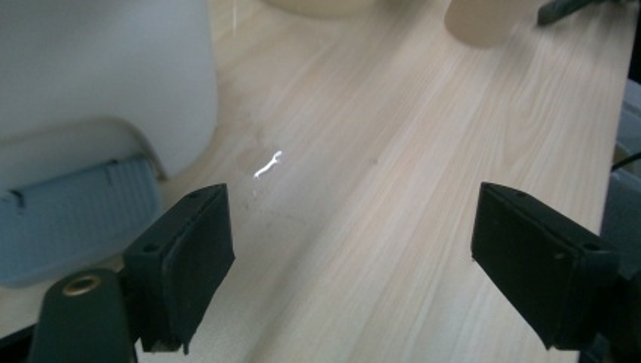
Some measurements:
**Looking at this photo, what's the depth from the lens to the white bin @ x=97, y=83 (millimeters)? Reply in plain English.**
The white bin @ x=97, y=83 lies at roughly 106 mm from the camera.

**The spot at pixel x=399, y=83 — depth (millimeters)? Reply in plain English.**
The z-distance from the camera to the spot at pixel x=399, y=83 is 246 mm.

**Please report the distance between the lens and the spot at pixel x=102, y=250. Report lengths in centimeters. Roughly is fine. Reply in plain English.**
In this image, the depth of the spot at pixel x=102, y=250 is roughly 13 cm.

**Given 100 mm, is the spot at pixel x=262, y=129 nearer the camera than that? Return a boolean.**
False

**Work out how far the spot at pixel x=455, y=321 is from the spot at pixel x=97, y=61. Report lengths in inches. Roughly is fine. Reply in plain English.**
The vector from the spot at pixel x=455, y=321 to the spot at pixel x=97, y=61 has a length of 8 in.

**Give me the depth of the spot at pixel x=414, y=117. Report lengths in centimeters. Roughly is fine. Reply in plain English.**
The z-distance from the camera to the spot at pixel x=414, y=117 is 23 cm.

